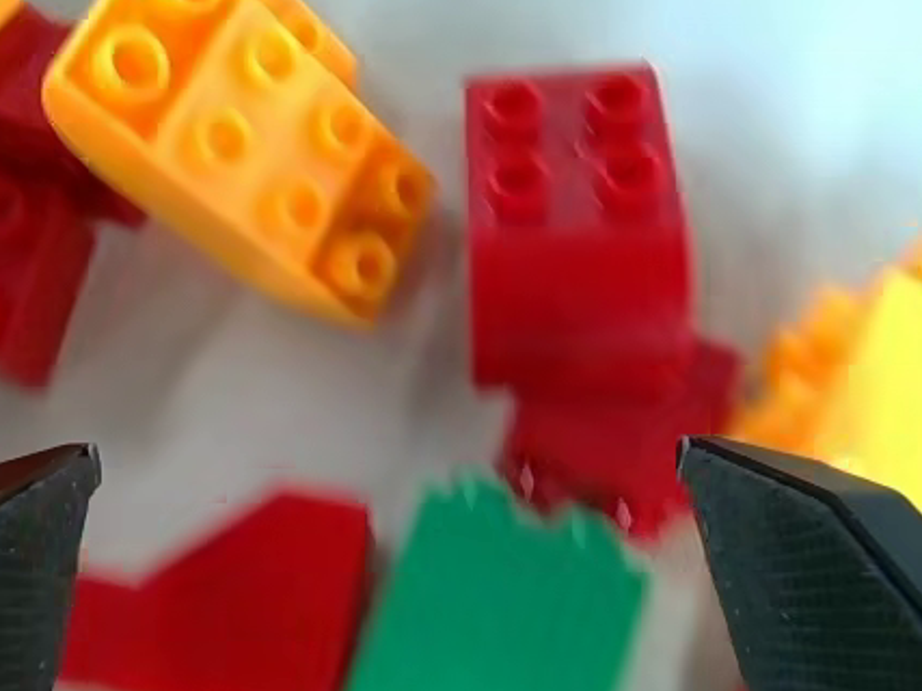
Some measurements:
Input: What's the depth of the green block in this frame?
a: 10.6 cm
b: 4.9 cm
Output: a
Input: The yellow brick seen at <180, 91>, length end to end?
a: 5.4 cm
b: 8.1 cm
Output: a
Input: Estimate the real-world distance between the yellow brick seen at <180, 91> and the green block seen at <497, 642>.
a: 8.2 cm
b: 17.2 cm
Output: a
Input: Ignore everything else; how wide is the yellow brick seen at <180, 91>?
a: 3.1 cm
b: 6.4 cm
Output: a
